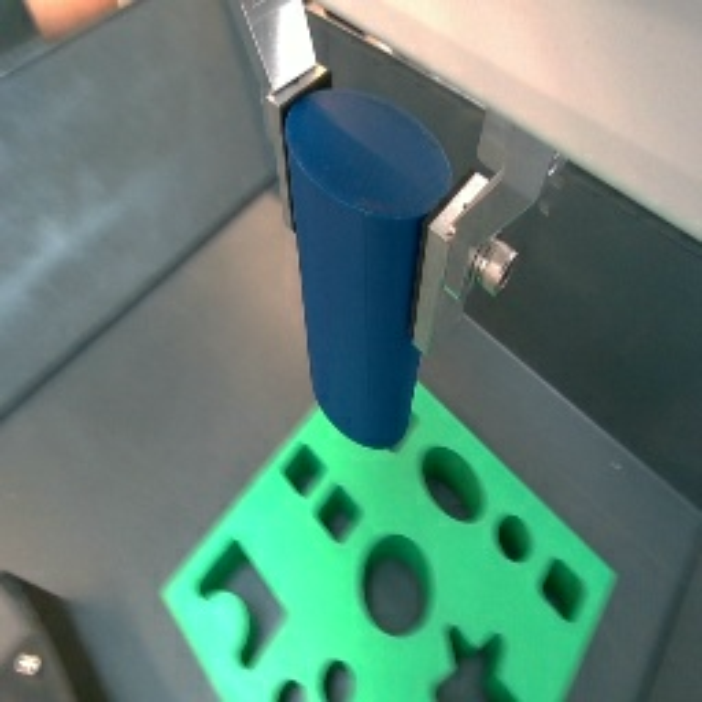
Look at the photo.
peg (x, y): (x=357, y=261)
line length the spot at pixel (x=519, y=470) to the spot at pixel (x=670, y=508): 0.125 metres
the spot at pixel (x=368, y=516) distance from the spot at pixel (x=45, y=100): 0.412 metres
